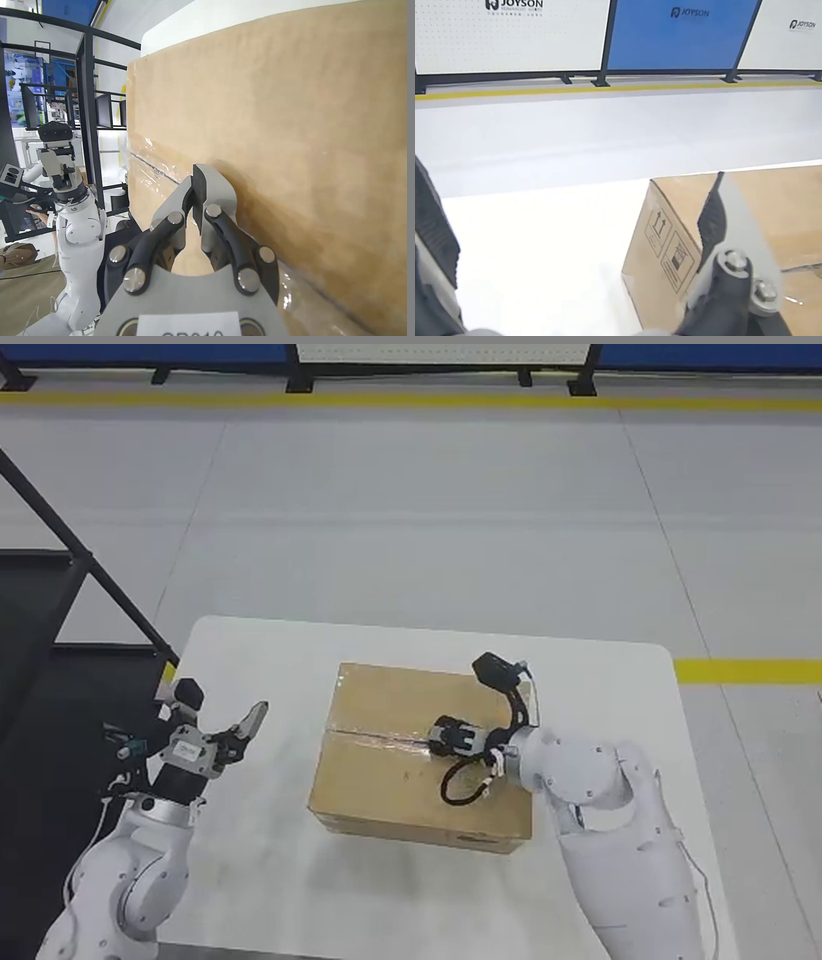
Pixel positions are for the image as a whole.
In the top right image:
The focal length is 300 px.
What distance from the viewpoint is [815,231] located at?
0.934 ft

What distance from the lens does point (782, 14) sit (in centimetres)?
299.3

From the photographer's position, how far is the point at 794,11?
3.010 m

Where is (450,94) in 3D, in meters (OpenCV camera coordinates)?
(-1.214, -0.539, 1.974)

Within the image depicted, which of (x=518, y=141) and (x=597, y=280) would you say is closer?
(x=597, y=280)

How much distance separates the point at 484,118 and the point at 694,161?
1.325 metres

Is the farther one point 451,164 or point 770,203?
point 451,164

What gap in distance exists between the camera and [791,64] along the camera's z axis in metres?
3.460

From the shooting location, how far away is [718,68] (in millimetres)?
3100

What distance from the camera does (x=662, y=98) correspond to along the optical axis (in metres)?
2.564

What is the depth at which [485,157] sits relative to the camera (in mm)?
1482

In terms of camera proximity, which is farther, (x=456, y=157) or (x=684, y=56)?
(x=684, y=56)

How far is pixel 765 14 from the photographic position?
2.917 m

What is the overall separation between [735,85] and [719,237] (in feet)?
11.077

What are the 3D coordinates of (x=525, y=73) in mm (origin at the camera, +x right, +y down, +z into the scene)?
(-732, -758, 2266)

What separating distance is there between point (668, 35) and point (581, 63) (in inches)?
31.80
